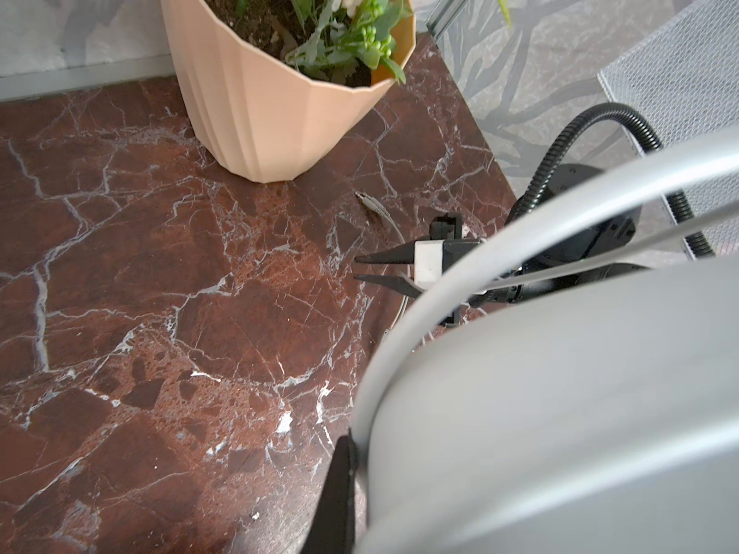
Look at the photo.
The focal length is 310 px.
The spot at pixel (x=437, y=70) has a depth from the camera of 22.9 in.
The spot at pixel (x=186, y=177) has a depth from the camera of 12.8 in.
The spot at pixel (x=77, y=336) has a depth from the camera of 10.0 in.
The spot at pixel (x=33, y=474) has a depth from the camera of 8.9 in.
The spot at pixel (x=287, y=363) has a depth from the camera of 13.3 in.
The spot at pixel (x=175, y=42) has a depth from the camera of 9.3 in.
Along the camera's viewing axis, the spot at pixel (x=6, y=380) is 9.0 in out.
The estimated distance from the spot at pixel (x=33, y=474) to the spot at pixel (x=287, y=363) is 8.0 in.
